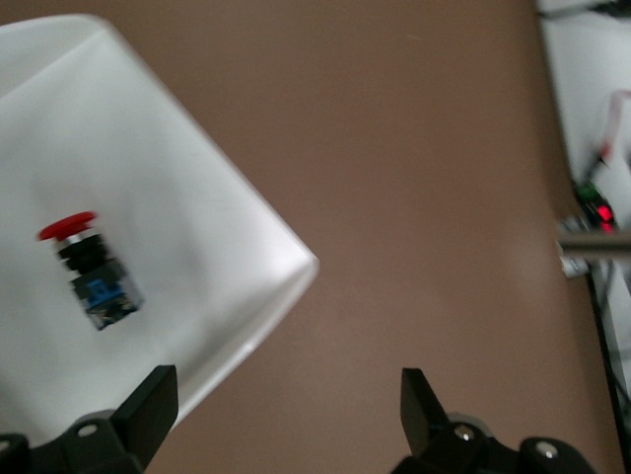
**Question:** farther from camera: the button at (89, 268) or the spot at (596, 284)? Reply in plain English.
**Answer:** Comparing the button at (89, 268) with the spot at (596, 284), the object at greater depth is the spot at (596, 284).

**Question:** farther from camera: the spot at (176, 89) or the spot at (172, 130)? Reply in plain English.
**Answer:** Comparing the spot at (176, 89) with the spot at (172, 130), the object at greater depth is the spot at (176, 89).

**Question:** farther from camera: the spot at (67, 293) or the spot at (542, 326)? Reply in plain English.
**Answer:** Comparing the spot at (67, 293) with the spot at (542, 326), the object at greater depth is the spot at (542, 326).

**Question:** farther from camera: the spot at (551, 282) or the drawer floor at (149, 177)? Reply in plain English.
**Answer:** Comparing the spot at (551, 282) with the drawer floor at (149, 177), the object at greater depth is the spot at (551, 282).

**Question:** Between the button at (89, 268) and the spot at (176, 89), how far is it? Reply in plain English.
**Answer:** Measured point to point, the spot at (176, 89) and the button at (89, 268) are 24.4 cm apart.

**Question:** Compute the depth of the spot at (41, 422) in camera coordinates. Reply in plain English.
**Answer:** The camera is separated from the spot at (41, 422) by 28.5 cm.

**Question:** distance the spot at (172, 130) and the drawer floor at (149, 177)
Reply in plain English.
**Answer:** Taking depth into account, the spot at (172, 130) and the drawer floor at (149, 177) are 4.2 cm apart.

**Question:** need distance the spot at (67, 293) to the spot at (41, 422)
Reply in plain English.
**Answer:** The vector from the spot at (67, 293) to the spot at (41, 422) has a length of 9.7 cm.

